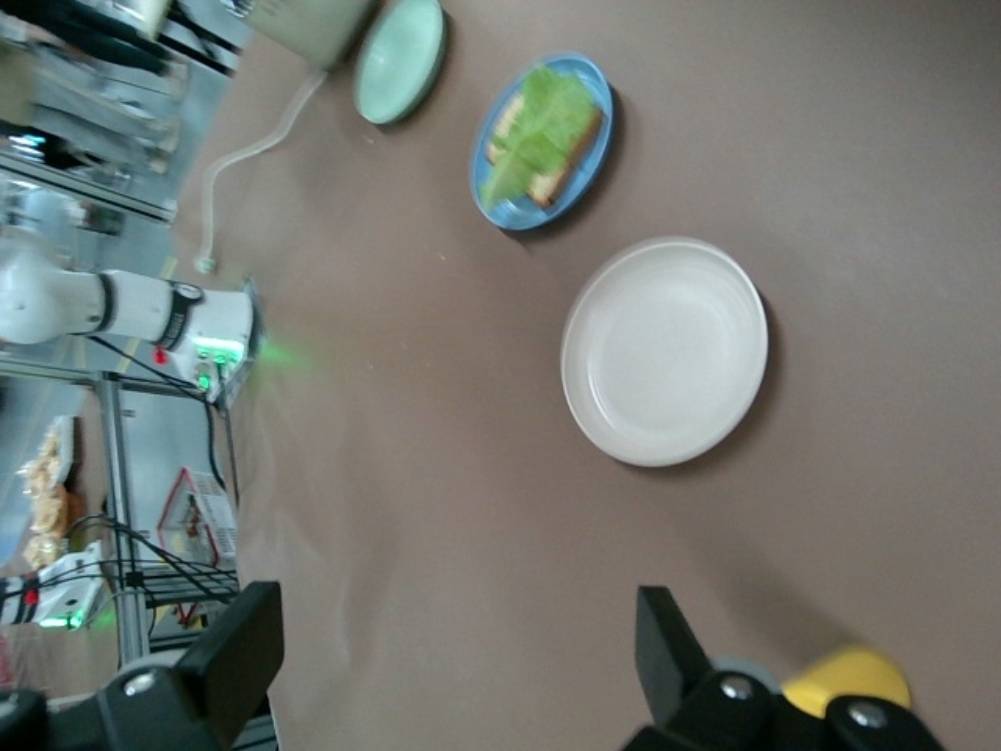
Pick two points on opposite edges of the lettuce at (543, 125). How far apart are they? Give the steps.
Real size ≈ 14.7 cm
Opposite edges: (503, 200), (571, 74)
Size in pixels = √((571 − 503)² + (200 − 74)²) = 143 px
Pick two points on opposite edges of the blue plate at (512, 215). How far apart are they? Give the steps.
Real size ≈ 19.6 cm
Opposite edges: (496, 224), (589, 61)
Size in pixels = √((589 − 496)² + (224 − 61)²) = 188 px
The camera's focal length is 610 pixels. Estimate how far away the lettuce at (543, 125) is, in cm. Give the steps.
Distance = focal length × real size / size in pixels = 610 × 14.7 / 143 = 62.7 cm
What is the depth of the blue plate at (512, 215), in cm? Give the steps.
Distance = focal length × real size / size in pixels = 610 × 19.6 / 188 = 63.6 cm
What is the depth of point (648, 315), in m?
0.559
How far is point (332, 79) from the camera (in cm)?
109.8
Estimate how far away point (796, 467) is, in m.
0.459
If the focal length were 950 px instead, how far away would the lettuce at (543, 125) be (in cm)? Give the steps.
Distance = focal length × real size / size in pixels = 950 × 14.7 / 143 = 97.7 cm
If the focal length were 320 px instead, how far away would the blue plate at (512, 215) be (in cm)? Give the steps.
Distance = focal length × real size / size in pixels = 320 × 19.6 / 188 = 33.4 cm
